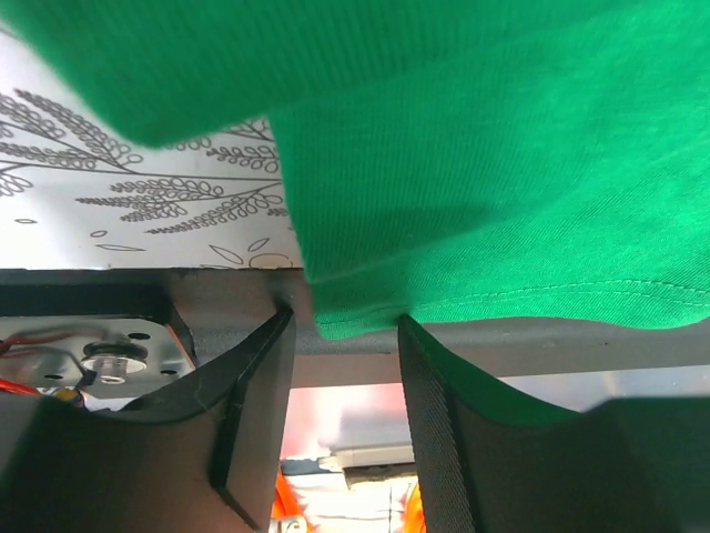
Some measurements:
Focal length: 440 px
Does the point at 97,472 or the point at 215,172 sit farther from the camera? the point at 215,172
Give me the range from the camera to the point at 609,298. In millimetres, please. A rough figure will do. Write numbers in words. one hundred thirty-two millimetres
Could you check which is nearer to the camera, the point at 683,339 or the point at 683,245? the point at 683,245
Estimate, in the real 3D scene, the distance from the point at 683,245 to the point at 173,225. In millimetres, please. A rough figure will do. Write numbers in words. one hundred twenty-three millimetres
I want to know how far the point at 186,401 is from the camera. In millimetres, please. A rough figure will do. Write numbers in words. seventy-four millimetres
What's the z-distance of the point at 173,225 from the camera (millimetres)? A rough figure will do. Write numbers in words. eighty-seven millimetres
